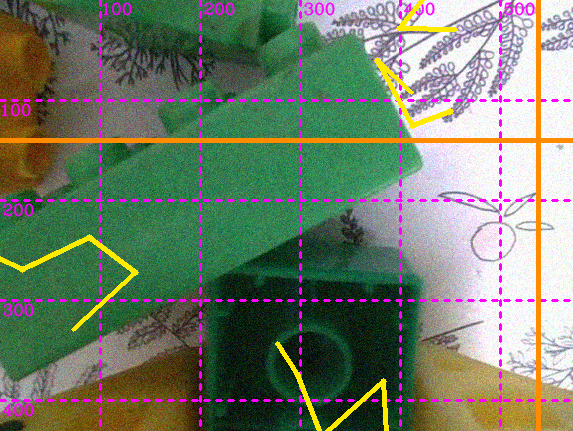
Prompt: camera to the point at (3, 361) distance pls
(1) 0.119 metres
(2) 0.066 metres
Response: (2)

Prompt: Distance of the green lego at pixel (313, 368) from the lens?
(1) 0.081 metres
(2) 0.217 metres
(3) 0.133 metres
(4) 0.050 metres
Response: (1)

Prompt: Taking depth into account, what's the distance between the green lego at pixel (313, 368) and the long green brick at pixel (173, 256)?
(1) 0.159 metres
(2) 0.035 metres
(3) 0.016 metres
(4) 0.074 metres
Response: (2)

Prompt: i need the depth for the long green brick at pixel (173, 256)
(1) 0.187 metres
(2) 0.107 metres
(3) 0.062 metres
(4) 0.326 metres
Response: (3)

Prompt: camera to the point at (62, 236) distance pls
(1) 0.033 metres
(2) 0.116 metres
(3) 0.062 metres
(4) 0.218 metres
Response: (3)

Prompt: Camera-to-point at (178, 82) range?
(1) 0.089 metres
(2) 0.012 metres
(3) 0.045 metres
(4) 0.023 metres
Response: (1)

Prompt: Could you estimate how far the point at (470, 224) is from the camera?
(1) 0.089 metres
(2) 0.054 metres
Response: (1)

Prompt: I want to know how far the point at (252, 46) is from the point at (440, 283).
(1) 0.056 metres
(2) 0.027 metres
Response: (1)

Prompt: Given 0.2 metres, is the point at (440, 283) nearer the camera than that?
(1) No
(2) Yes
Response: (2)

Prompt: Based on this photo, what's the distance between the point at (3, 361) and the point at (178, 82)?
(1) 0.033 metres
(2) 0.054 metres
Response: (2)

